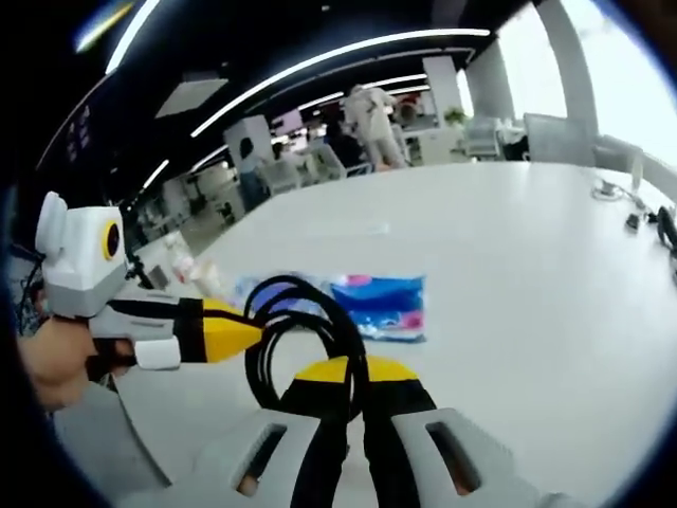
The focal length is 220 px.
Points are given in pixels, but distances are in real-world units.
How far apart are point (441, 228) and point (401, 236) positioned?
8.8 centimetres

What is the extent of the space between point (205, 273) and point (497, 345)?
0.49 m

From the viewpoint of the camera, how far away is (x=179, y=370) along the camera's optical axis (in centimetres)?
27.1

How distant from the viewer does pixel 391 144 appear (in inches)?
93.09

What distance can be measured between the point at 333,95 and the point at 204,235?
14.713 feet

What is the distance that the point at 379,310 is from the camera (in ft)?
0.94

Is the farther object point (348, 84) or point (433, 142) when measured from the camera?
point (348, 84)

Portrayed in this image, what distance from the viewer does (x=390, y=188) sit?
731 mm

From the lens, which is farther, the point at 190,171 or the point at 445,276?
the point at 190,171

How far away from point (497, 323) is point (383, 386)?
22.1 centimetres

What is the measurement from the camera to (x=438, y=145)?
2607 mm

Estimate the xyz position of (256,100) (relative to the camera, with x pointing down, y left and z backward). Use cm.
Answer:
(-394.0, 237.3, -416.8)

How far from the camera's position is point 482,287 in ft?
0.90

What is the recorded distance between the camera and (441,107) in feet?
13.56

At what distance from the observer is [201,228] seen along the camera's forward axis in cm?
460.0

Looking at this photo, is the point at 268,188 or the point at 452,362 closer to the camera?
the point at 452,362

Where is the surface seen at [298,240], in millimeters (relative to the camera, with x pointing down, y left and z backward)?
(-46, 138, -571)
